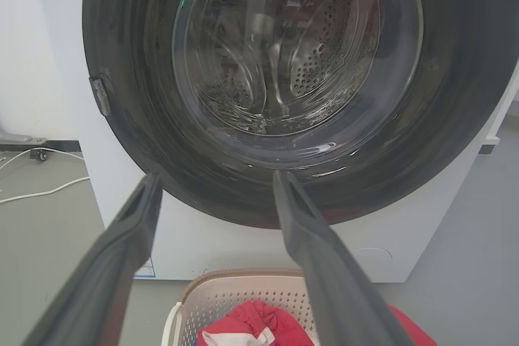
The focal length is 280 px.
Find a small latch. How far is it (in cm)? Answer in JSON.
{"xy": [99, 95], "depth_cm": 34.0}
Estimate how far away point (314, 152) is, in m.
0.43
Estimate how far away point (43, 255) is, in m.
0.69
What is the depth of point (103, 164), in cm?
44.0
